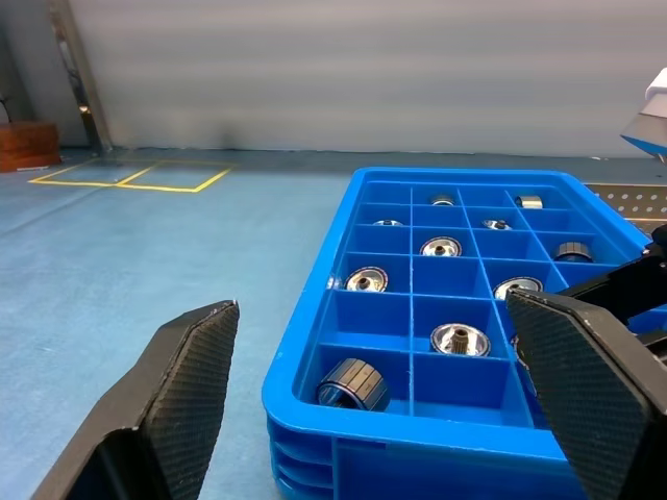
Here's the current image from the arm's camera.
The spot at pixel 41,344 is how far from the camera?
Somewhere near 29.5 centimetres.
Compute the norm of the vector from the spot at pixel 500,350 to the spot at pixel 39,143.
Close to 89.8 centimetres.
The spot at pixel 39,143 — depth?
I'd estimate 77.5 centimetres.
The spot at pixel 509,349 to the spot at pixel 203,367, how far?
Somewhere around 17.8 centimetres.
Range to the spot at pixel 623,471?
Maybe 6.4 centimetres.
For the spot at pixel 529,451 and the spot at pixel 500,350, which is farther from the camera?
The spot at pixel 500,350 is farther.
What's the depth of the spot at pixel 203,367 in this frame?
Approximately 8.1 centimetres.
